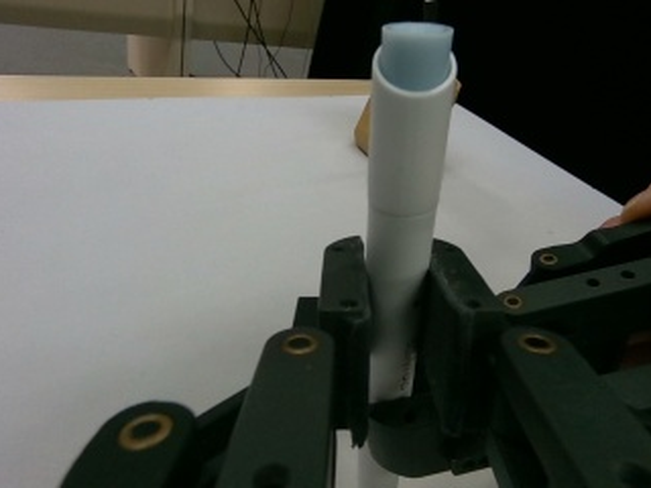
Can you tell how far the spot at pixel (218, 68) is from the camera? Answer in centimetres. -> Roughly 217.3 cm from the viewpoint.
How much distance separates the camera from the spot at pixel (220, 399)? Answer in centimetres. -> Estimated at 19.1 cm.
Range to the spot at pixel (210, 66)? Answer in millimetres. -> It's 2161 mm away.
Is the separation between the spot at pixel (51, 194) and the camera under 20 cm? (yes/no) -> no
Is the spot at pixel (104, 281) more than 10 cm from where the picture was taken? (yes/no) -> yes
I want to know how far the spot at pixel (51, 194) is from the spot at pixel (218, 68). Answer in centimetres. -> Best guess: 210.5 cm.
